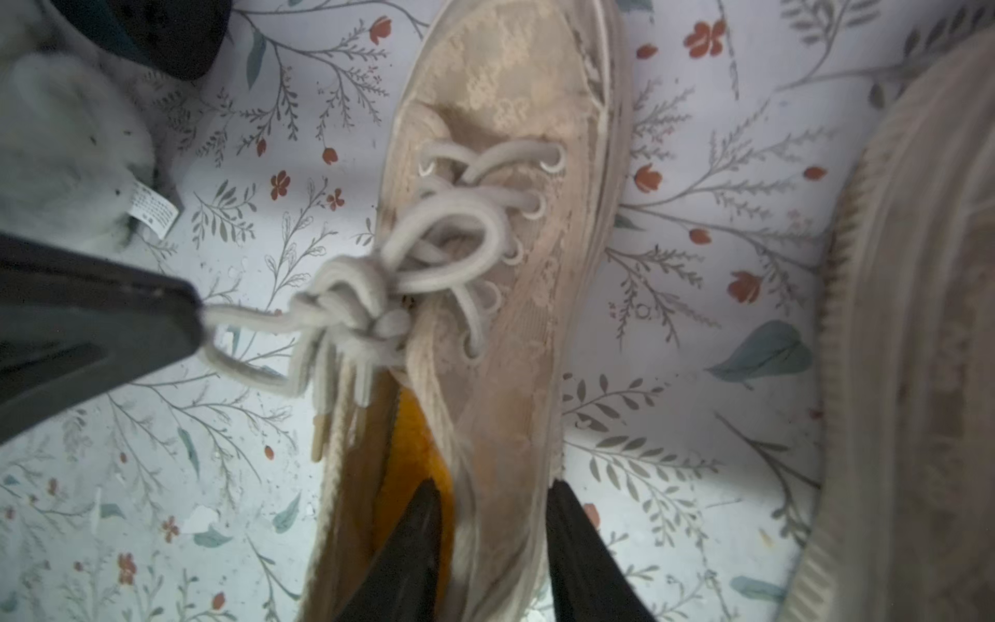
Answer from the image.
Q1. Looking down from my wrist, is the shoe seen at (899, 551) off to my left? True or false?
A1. False

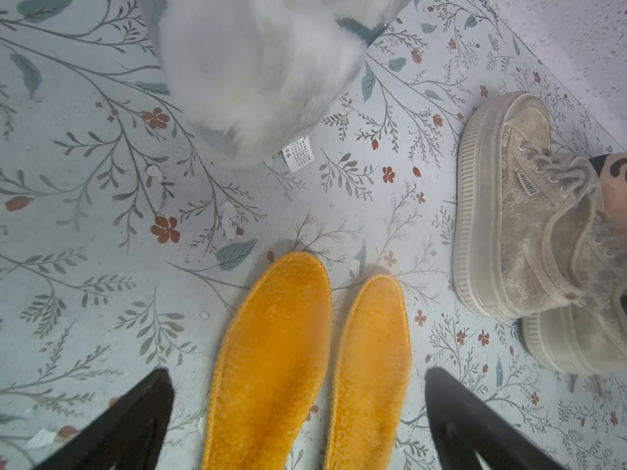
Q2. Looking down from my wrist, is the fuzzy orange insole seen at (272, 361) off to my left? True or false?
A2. True

